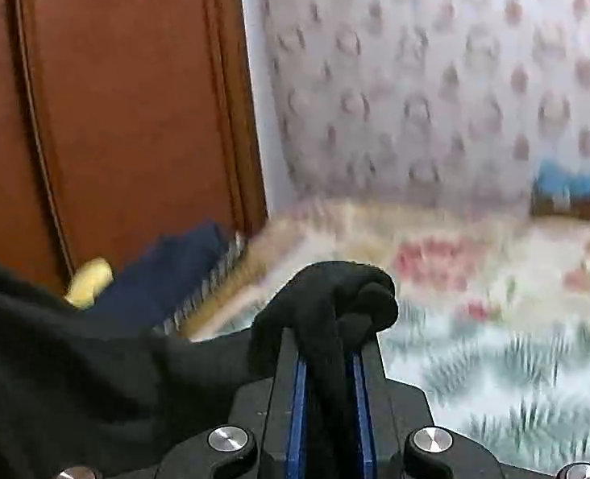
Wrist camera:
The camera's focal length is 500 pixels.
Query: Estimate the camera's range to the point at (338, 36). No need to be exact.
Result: 2.2 m
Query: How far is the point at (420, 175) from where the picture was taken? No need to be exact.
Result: 2.3 m
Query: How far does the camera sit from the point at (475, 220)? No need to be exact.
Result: 1.5 m
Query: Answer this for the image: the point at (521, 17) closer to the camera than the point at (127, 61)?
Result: no
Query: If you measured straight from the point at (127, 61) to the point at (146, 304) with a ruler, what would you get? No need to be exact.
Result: 0.9 m
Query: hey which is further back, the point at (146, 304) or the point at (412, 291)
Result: the point at (412, 291)
